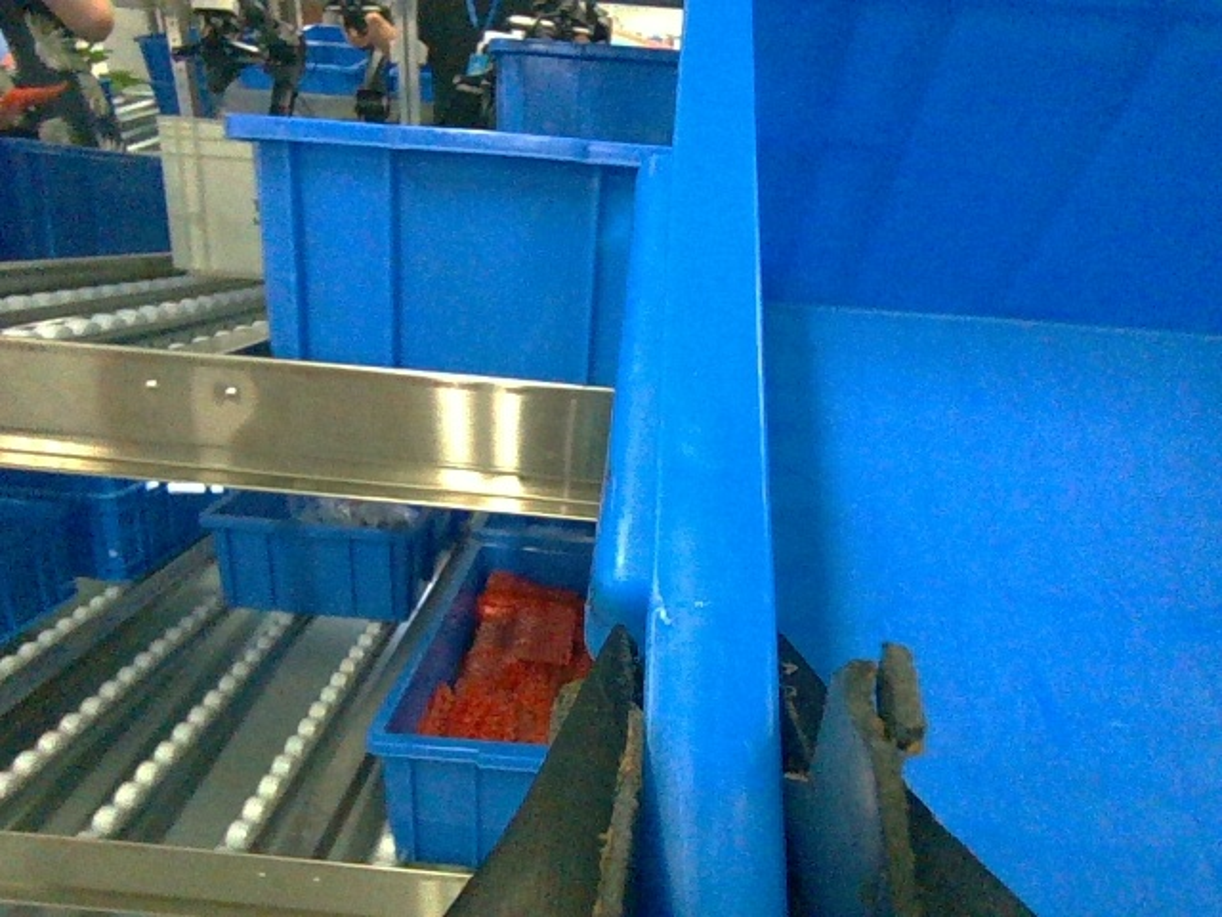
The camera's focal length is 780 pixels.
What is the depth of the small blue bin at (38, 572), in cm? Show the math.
Real size: about 18.7 cm
Opposite edges: (38, 501), (38, 618)
Size in pixels = 618 - 501 = 117 px
Depth = focal length * real size / size in pixels = 780 * 18.7 / 117 = 124.7 cm
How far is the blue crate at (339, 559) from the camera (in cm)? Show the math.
Real size: about 33.8 cm
Opposite edges: (217, 546), (430, 569)
Size in pixels = sqrt((430 - 217)^2 + (569 - 546)^2) = 214 px
Depth = focal length * real size / size in pixels = 780 * 33.8 / 214 = 123.2 cm
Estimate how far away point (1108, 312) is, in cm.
31.4
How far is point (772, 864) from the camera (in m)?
0.070
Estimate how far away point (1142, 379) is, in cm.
30.6
